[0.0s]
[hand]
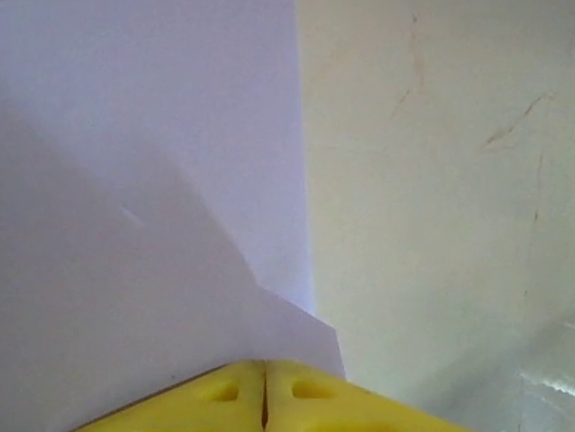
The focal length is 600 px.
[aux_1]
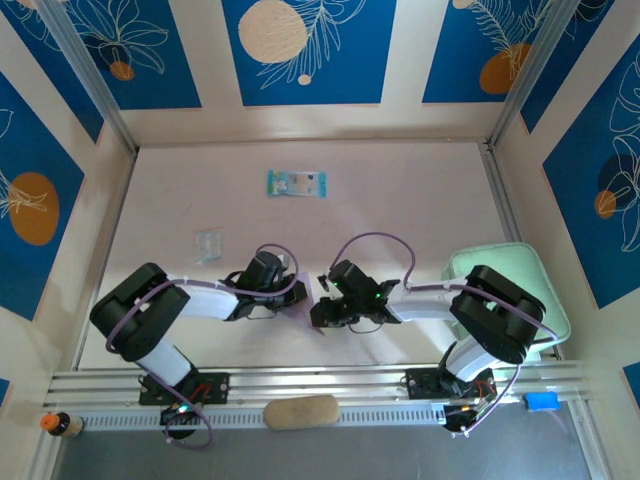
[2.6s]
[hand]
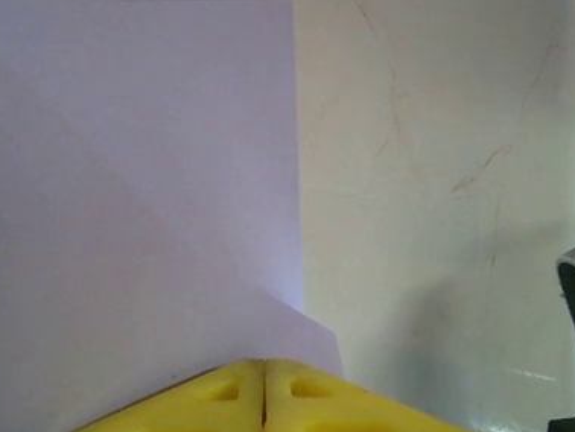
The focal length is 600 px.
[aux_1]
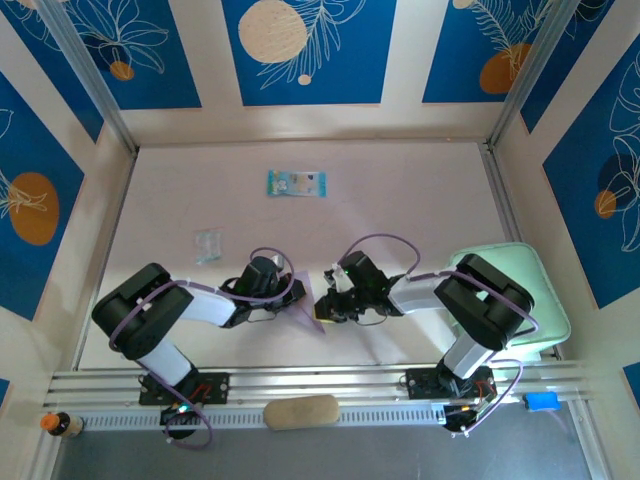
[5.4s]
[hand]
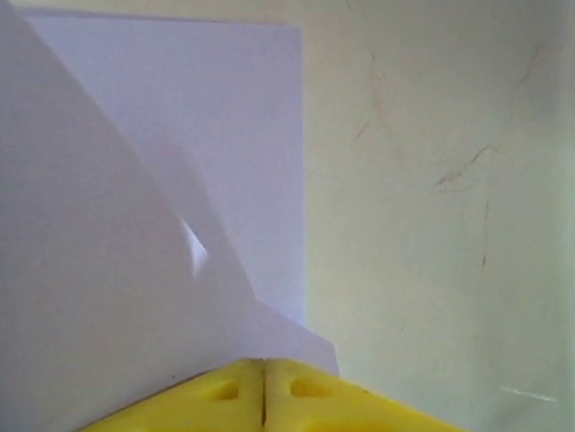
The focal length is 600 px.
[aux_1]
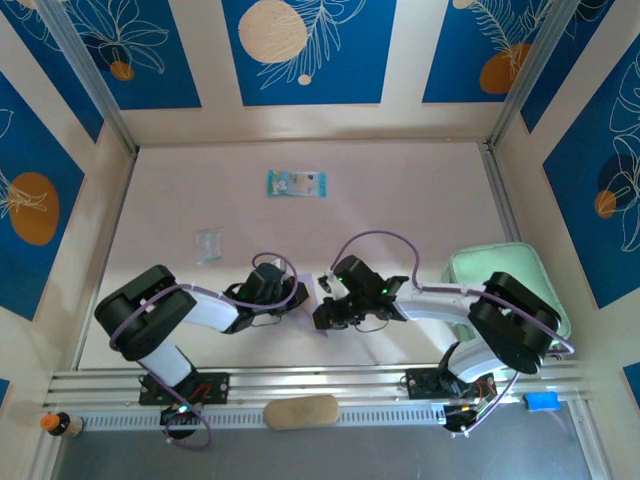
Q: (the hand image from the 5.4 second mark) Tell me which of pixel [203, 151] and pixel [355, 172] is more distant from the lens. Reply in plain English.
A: Seen from the camera, of pixel [203, 151] and pixel [355, 172] the further one is pixel [355, 172].
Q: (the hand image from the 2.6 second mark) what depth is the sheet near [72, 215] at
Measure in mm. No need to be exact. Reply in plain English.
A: The camera depth at the sheet near [72, 215] is 70 mm.
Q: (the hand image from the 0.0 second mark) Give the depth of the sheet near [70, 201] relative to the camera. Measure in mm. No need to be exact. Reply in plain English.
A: Seen from the camera, the sheet near [70, 201] lies at a depth of 68 mm.
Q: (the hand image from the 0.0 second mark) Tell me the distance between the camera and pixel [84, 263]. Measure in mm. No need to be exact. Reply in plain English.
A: Pixel [84, 263] has a depth from the camera of 71 mm.
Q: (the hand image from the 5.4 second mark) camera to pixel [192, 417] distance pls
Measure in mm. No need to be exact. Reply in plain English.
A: Relative to the camera, pixel [192, 417] sits at a depth of 74 mm.
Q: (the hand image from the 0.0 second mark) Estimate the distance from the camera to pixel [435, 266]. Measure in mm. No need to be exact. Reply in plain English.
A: Judging by eye, pixel [435, 266] is 137 mm from the camera.
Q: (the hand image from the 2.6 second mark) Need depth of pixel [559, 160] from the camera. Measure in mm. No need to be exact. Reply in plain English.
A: The distance from the camera to pixel [559, 160] comes out to 232 mm.
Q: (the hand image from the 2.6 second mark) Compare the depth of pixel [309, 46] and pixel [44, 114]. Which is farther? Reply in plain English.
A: In terms of distance to the camera, between pixel [309, 46] and pixel [44, 114] the larger belongs to pixel [309, 46].
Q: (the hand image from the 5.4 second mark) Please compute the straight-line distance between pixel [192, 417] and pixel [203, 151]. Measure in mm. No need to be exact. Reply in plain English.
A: As the crow flies, pixel [192, 417] to pixel [203, 151] is 36 mm.
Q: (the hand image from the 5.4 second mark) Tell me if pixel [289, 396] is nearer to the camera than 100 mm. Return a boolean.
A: true
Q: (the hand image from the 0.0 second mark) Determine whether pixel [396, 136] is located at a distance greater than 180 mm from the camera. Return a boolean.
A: false
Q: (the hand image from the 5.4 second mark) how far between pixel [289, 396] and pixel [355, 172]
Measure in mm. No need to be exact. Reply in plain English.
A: The distance of pixel [289, 396] from pixel [355, 172] is about 53 mm.
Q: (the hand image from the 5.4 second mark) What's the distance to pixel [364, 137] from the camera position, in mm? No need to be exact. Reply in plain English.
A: Pixel [364, 137] appears at a camera distance of 121 mm.
